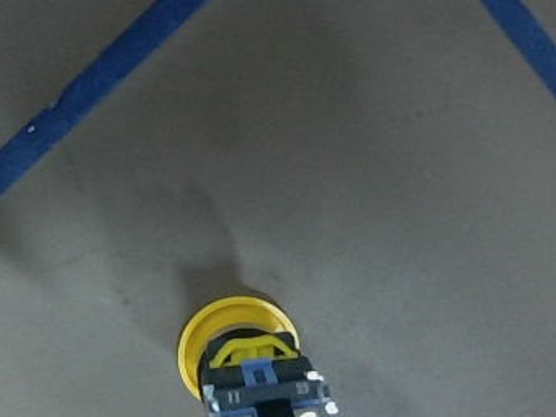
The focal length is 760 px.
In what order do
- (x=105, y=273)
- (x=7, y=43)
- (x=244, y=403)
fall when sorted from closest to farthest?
(x=244, y=403), (x=7, y=43), (x=105, y=273)

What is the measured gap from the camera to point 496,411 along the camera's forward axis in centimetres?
26.5

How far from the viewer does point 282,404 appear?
0.173 m

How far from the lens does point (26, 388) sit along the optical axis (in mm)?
231

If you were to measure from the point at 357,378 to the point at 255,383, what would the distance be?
0.080m

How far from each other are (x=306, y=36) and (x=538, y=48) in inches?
2.80

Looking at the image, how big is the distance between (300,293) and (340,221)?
2.6 centimetres

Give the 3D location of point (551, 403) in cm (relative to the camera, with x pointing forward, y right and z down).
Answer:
(26.9, 9.2, 6.6)

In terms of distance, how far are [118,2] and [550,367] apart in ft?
0.603

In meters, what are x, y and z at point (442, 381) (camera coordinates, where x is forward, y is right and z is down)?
(0.258, 0.054, 0.057)

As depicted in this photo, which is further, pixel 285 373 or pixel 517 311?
pixel 517 311

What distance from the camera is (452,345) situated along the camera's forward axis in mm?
256

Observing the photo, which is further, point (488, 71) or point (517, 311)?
point (517, 311)

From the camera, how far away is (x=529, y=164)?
24.5cm

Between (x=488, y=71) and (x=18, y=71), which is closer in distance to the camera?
(x=18, y=71)

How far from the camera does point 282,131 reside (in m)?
0.227

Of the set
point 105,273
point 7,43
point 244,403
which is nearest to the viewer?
point 244,403

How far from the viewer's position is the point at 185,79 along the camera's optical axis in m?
0.217

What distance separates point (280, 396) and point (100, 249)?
0.080 m

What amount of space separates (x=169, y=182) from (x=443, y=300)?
97 mm

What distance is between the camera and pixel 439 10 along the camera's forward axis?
227 mm

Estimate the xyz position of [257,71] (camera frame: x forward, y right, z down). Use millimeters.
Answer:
(221, -6, -40)

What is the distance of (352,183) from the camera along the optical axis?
0.771ft
